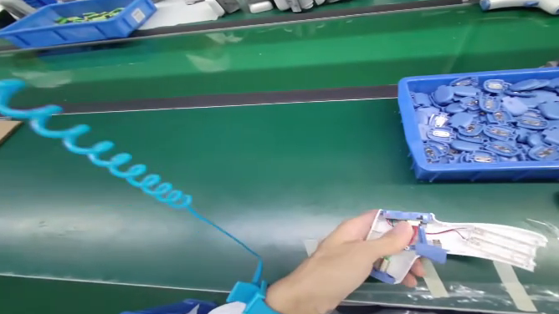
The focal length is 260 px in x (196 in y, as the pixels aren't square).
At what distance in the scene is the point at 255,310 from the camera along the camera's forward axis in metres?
0.23

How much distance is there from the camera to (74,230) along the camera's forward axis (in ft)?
1.42

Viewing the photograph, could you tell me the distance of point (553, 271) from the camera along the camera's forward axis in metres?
0.24

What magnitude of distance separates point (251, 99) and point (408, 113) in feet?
1.04

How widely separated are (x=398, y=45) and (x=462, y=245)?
790mm

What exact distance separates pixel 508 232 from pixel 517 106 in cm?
20.0

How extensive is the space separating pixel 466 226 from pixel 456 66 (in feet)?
2.40

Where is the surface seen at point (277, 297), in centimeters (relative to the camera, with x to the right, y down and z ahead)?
(0.1, 15.1, 22.8)

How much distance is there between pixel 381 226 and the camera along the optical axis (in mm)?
274

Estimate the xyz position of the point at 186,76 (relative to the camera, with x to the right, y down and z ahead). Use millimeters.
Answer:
(-540, -639, 1569)

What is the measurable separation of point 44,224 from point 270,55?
46.27 inches

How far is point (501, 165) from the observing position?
0.802 feet

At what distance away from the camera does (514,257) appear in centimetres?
21.4

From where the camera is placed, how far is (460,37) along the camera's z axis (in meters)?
0.60

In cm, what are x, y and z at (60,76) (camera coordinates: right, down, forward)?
(-120.6, -61.1, 157.0)

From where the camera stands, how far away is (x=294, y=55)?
1.18m

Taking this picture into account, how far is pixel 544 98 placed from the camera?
0.28 meters

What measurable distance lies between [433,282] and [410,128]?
21.6 cm
